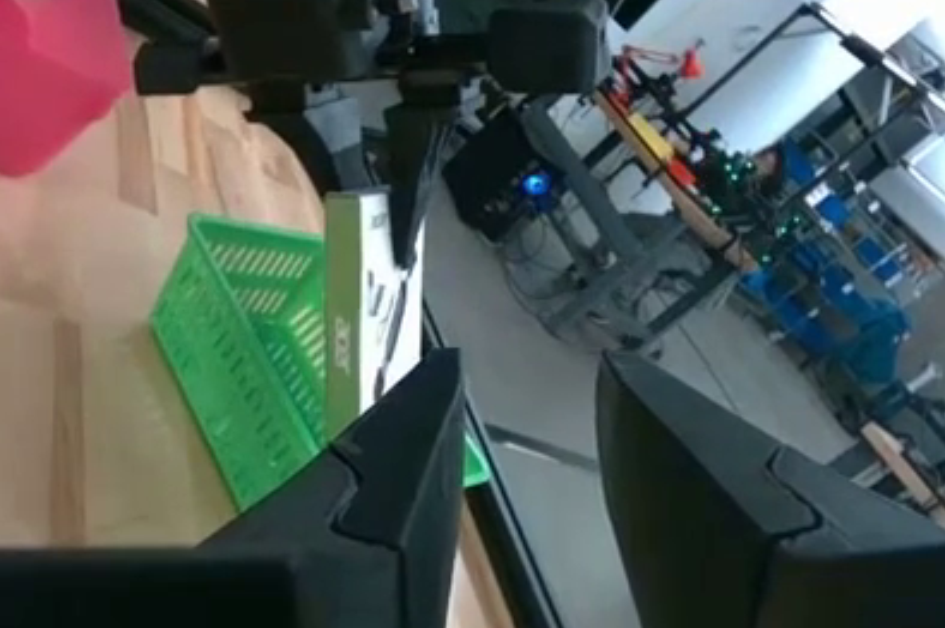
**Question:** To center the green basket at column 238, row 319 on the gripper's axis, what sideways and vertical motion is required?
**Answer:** left: 10.8 centimetres / down: 8.5 centimetres

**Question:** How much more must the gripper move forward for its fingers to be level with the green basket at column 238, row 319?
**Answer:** 20.0 centimetres

